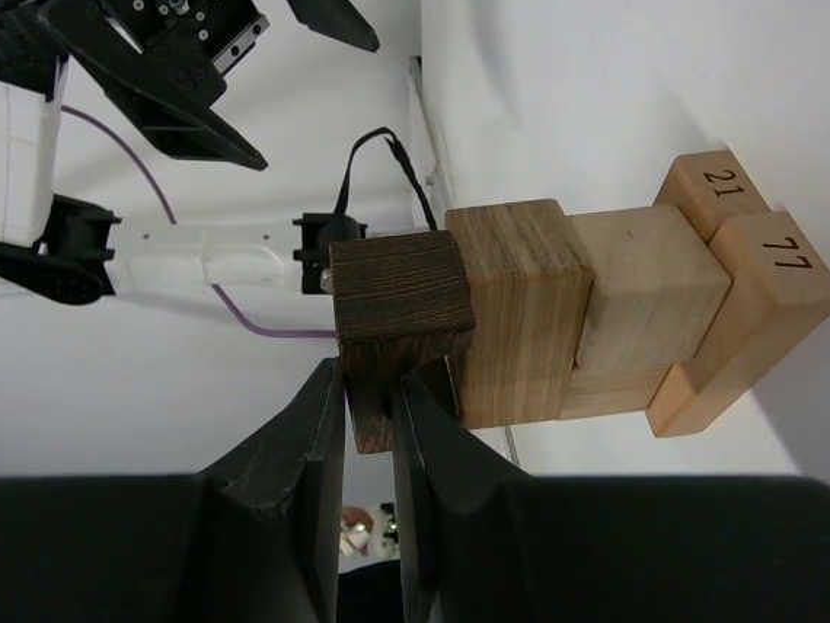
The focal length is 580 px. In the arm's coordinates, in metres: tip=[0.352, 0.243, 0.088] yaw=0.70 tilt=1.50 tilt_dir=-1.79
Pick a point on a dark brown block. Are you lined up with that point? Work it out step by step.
Dark brown block: pixel (402, 310)
Spot straight below the gripper: (505, 365)
Error right in the image ~ -0.016 m
Error up in the image ~ 0.026 m
Image right, in the arm's axes = (cos(yaw), sin(yaw)) = (cos(0.70), sin(0.70)) = (0.765, 0.644)
Image up, in the arm's axes = (-sin(yaw), cos(yaw)) = (-0.644, 0.765)
Move = error right * image right + error up * image up = -0.016 * (0.765, 0.644) + 0.026 * (-0.644, 0.765) = (-0.029, 0.010) m
Goal = tip + move = (0.352, 0.243) + (-0.029, 0.010) = (0.323, 0.253) m
Distance to move = sqrt((-0.029)**2 + 0.010**2) = 0.031 m
Lined up (within 0.02 m)? 0.031 >= 0.02, so no
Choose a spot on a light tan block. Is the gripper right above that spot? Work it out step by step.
Light tan block: pixel (661, 287)
Spot straight below the gripper: (505, 365)
Error right in the image ~ -0.016 m, after correcting for the viewing angle (in raw pixels, the point is right of the landing spot)
Error up in the image ~ 0.024 m
Image right, in the arm's axes = (cos(yaw), sin(yaw)) = (cos(0.70), sin(0.70)) = (0.765, 0.644)
Image up, in the arm's axes = (-sin(yaw), cos(yaw)) = (-0.644, 0.765)
Move = error right * image right + error up * image up = -0.016 * (0.765, 0.644) + 0.024 * (-0.644, 0.765) = (-0.028, 0.008) m
Goal = tip + move = (0.352, 0.243) + (-0.028, 0.008) = (0.324, 0.251) m
Distance to move = sqrt((-0.028)**2 + 0.008**2) = 0.029 m
Lined up (within 0.02 m)? 0.029 >= 0.02, so no
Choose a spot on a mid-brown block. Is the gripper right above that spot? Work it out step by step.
Mid-brown block: pixel (529, 274)
Spot straight below the gripper: (505, 365)
Error right in the image ~ -0.022 m, after correcting for the viewing angle (in raw pixels, the point is right of the landing spot)
Error up in the image ~ 0.024 m
Image right, in the arm's axes = (cos(yaw), sin(yaw)) = (cos(0.70), sin(0.70)) = (0.765, 0.644)
Image up, in the arm's axes = (-sin(yaw), cos(yaw)) = (-0.644, 0.765)
Move = error right * image right + error up * image up = -0.022 * (0.765, 0.644) + 0.024 * (-0.644, 0.765) = (-0.032, 0.004) m
Goal = tip + move = (0.352, 0.243) + (-0.032, 0.004) = (0.320, 0.247) m
Distance to move = sqrt((-0.032)**2 + 0.004**2) = 0.032 m
Lined up (within 0.02 m)? 0.032 >= 0.02, so no
